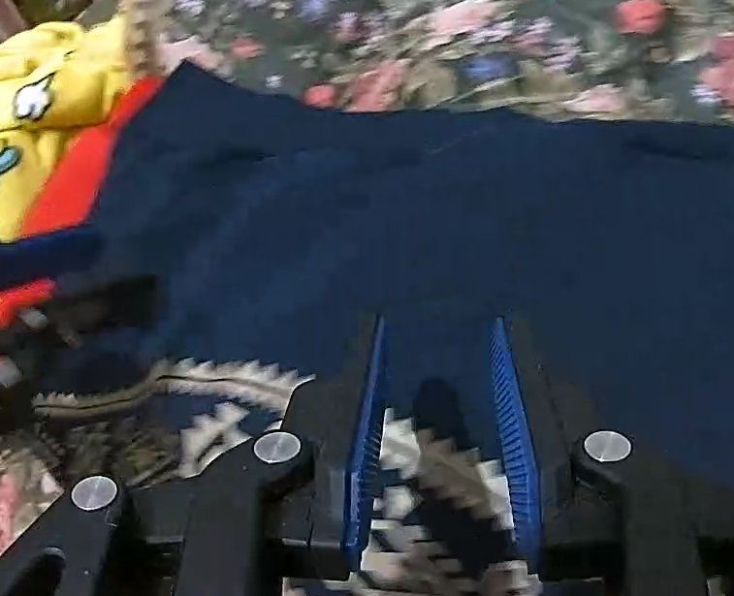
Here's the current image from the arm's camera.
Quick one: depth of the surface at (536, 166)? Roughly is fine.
Somewhere near 8 inches.
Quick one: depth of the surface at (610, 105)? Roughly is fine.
Somewhere near 11 inches.
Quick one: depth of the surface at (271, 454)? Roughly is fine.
Somewhere near 3 inches.
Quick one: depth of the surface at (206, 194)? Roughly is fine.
Somewhere near 11 inches.
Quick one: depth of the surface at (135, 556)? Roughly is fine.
Somewhere near 3 inches.
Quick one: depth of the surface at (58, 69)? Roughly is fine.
Somewhere near 19 inches.
